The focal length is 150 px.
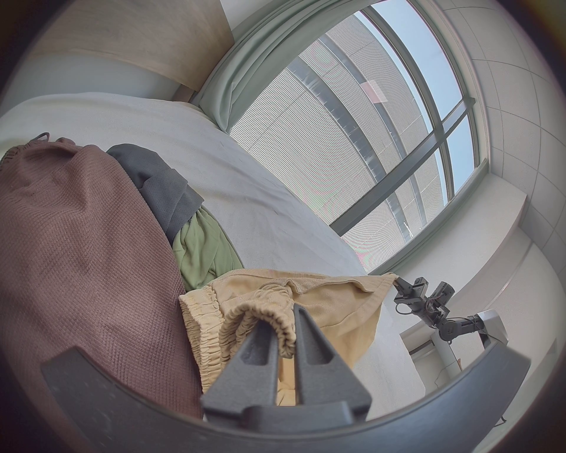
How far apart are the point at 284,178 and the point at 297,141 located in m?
0.307

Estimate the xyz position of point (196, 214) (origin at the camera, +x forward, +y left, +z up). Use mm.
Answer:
(188, 116, 17)

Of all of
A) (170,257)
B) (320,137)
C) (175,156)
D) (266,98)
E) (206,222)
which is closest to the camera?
(170,257)

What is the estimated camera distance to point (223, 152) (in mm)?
526

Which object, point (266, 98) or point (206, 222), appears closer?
point (206, 222)

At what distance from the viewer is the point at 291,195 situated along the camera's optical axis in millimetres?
1008

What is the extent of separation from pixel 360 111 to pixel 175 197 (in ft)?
4.544

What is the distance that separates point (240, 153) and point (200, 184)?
549 millimetres

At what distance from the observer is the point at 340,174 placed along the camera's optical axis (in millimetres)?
1238

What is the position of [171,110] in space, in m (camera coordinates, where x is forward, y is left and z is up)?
(0.399, 0.416, 0.438)

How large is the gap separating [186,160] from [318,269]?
472 mm

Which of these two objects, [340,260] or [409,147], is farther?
[409,147]

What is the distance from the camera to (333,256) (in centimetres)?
73.8

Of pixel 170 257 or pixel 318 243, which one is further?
pixel 318 243

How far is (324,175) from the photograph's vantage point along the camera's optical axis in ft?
4.011

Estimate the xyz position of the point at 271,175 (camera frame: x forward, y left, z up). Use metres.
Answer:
(0.983, 0.074, 0.348)

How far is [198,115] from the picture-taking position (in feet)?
1.979

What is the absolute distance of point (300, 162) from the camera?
1.130 meters

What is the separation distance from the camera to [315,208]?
1409 mm

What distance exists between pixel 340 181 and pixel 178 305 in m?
1.403

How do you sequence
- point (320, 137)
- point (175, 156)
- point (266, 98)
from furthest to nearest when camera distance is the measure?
point (320, 137) > point (266, 98) > point (175, 156)

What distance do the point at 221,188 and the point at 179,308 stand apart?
289 mm

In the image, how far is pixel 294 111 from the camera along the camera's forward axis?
2.942 feet
